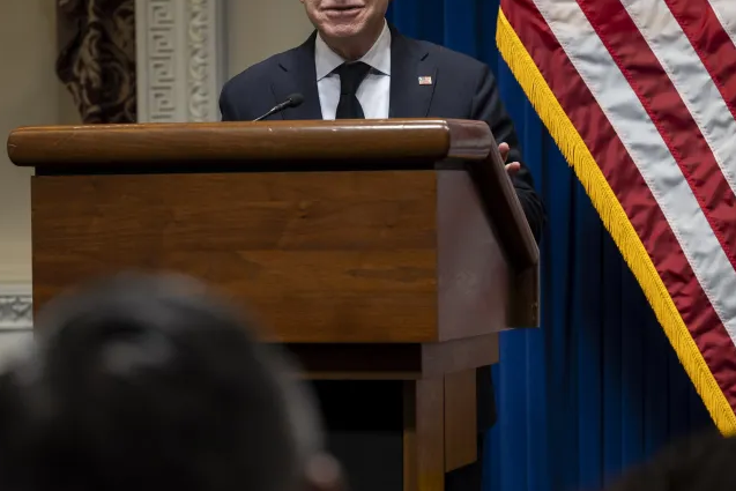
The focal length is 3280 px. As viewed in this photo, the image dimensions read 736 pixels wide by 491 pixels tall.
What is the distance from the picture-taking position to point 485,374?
6.49 meters

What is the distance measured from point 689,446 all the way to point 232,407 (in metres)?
0.96

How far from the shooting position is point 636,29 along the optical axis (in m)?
8.62

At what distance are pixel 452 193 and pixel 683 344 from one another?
11.8 feet

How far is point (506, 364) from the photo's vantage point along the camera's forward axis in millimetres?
9387

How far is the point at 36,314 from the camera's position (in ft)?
16.6

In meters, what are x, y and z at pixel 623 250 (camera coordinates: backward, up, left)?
(-8.59, -0.01, -0.67)

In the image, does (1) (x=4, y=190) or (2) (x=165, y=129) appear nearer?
(2) (x=165, y=129)

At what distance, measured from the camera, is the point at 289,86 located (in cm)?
706

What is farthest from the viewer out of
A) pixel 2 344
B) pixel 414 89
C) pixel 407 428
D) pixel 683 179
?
pixel 2 344

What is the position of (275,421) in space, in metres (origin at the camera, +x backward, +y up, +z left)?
(-1.41, -0.08, 0.04)

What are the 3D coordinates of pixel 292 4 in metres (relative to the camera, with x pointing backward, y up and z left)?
(-9.92, 0.73, 0.23)

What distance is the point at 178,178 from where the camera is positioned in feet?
16.2

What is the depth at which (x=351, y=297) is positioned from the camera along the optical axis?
481 centimetres

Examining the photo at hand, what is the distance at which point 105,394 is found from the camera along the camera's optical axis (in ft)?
4.47

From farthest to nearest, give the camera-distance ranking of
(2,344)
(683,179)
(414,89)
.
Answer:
(2,344) → (683,179) → (414,89)

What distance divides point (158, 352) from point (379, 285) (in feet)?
11.2

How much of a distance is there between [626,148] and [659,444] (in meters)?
1.17

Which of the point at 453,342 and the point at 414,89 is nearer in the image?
the point at 453,342

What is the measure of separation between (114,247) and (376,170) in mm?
423

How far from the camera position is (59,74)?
993 centimetres

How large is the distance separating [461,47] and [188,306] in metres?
8.01

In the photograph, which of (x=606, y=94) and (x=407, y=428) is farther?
(x=606, y=94)
